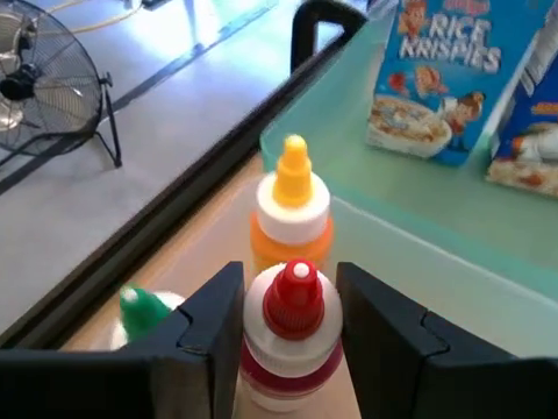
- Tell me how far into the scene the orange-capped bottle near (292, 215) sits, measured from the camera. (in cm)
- 13.5 centimetres or so.
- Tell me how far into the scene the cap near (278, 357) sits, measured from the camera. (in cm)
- 8.7 centimetres or so.
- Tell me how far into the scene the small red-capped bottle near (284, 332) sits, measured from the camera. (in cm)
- 8.6 centimetres or so.
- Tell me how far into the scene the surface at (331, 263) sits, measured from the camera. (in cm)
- 23.2 centimetres or so.
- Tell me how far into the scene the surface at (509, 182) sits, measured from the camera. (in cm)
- 26.9 centimetres or so.
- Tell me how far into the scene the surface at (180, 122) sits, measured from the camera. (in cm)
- 163.5 centimetres or so.
